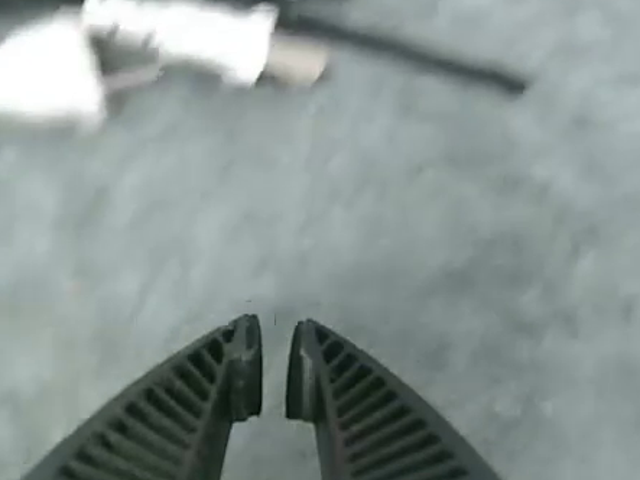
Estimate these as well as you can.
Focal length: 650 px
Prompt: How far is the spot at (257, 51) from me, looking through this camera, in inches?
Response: 6.1

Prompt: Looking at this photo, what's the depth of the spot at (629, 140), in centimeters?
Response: 19.1

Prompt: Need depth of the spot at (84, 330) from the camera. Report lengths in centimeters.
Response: 14.3

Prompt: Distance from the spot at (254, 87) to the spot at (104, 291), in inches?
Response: 2.5

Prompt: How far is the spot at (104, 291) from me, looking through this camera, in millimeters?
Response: 146

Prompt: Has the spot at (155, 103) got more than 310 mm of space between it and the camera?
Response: no

